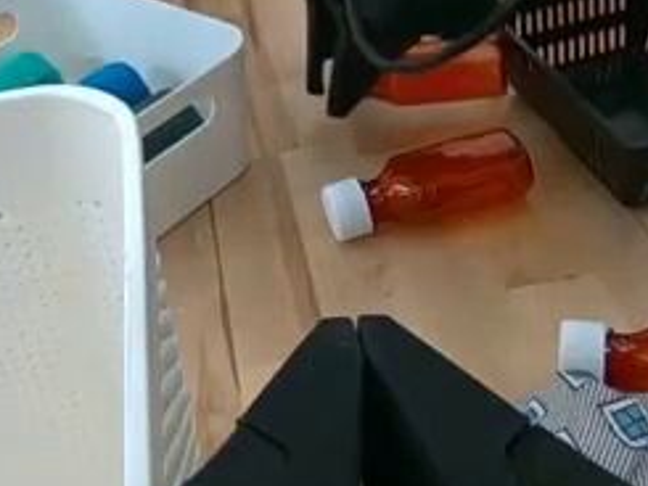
**Question:** Looking at this photo, what's the depth of the spot at x=120, y=62? Tell me briefly.
**Answer:** It's about 0.554 m away.

**Question:** How far into the scene is the spot at x=469, y=265, counting from the camera? Tell me briefly.
**Answer:** Looks like 0.422 m.

**Question:** Tell me which of the spot at x=392, y=191 and the spot at x=358, y=394 is more distant from the lens. Tell me briefly.
**Answer:** the spot at x=392, y=191

**Question:** Less than 0.03 m from the camera: is that where the spot at x=329, y=439 is? Write 1 for yes and 0 for no.
**Answer:** 0

**Question:** What depth would a depth sensor at the camera report for the spot at x=1, y=450? Tell me briefly.
**Answer:** 0.226 m from the camera.

**Question:** Report the depth value at the spot at x=294, y=33. Tell me briefly.
**Answer:** 0.614 m.

